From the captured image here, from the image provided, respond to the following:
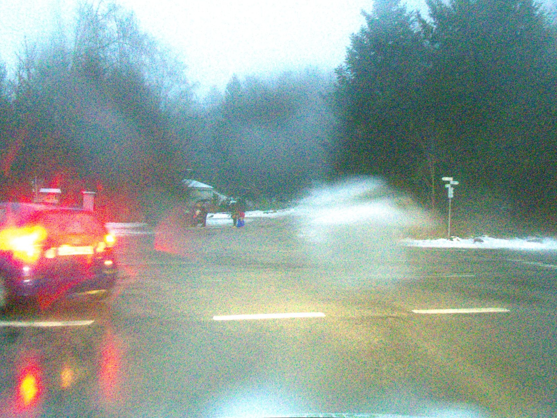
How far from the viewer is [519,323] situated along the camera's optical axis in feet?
24.0

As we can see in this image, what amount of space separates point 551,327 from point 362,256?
31.4 feet

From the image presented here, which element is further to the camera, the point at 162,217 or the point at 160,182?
the point at 160,182

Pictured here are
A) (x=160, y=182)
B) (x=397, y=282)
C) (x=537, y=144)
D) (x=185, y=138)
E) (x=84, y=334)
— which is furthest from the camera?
(x=160, y=182)

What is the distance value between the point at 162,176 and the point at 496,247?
30.6 metres

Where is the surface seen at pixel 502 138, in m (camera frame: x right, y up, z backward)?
(14.15, 4.22, -34.83)

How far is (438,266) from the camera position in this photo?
45.0 feet

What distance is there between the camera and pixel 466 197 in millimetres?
37015

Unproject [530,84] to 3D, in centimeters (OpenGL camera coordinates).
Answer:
(1646, 773, -3599)

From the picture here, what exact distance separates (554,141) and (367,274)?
29749mm

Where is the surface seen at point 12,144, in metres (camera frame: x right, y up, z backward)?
(-13.16, 3.07, -28.47)

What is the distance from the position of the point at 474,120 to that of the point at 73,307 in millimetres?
34606

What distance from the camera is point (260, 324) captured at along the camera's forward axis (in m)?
7.55

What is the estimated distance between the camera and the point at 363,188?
1623 inches

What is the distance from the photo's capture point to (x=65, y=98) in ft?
114

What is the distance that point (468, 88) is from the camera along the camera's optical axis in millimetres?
35314

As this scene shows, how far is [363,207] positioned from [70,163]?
2013 cm

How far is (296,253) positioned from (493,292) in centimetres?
843

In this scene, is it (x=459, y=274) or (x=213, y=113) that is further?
(x=213, y=113)

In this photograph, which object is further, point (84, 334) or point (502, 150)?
point (502, 150)

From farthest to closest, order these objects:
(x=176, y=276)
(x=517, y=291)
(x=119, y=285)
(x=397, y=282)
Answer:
(x=176, y=276)
(x=397, y=282)
(x=517, y=291)
(x=119, y=285)

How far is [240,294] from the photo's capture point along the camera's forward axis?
9.59 meters

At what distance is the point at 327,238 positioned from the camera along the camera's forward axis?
2891cm
